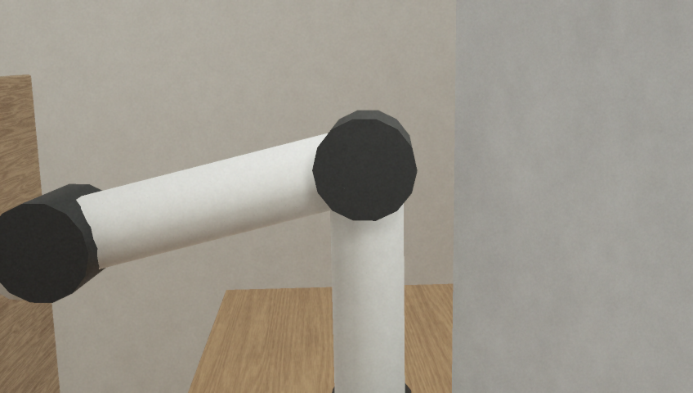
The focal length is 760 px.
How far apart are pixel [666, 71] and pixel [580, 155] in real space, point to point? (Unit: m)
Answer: approx 0.098 m
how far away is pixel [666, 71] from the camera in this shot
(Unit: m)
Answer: About 0.427 m from the camera.
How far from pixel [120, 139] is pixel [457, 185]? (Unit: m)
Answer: About 2.212 m.
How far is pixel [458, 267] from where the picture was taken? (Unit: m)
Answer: Roughly 0.714 m.
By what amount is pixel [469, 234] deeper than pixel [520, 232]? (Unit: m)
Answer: by 0.090 m
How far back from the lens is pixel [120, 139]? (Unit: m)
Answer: Somewhere near 2.714 m.
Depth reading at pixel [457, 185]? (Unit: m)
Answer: The depth is 0.705 m.
